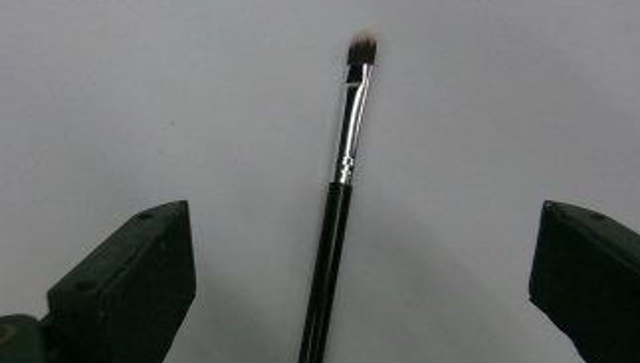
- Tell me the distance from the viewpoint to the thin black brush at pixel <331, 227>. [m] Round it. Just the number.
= 0.14
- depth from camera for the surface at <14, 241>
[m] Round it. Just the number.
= 0.13
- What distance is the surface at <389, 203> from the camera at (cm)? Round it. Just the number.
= 14
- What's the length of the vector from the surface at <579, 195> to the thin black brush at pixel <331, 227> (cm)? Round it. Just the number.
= 9
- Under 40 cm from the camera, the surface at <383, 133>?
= Yep
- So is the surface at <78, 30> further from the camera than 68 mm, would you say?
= Yep
